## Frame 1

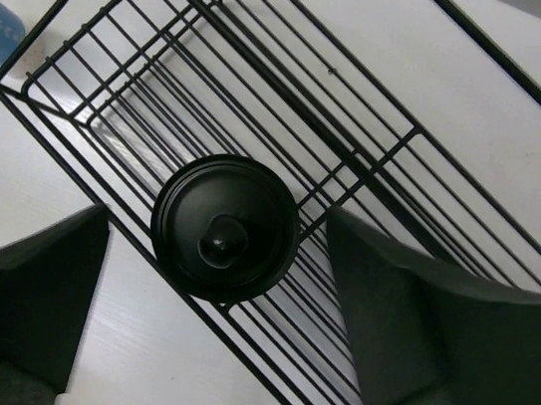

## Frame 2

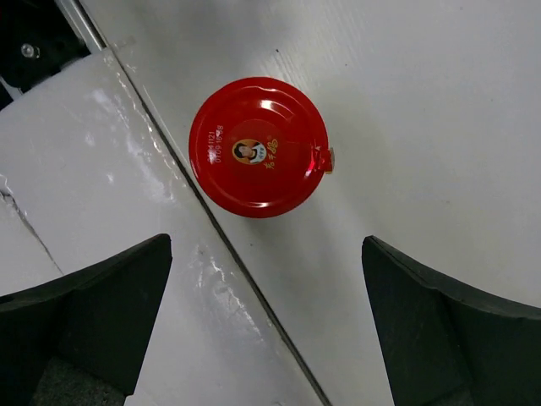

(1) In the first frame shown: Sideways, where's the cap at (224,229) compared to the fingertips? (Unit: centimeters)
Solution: 0.4 cm right
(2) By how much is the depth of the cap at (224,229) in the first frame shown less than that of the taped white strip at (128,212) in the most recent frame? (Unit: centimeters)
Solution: 16.9 cm
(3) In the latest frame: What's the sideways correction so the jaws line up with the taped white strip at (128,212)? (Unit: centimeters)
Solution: 12.8 cm left
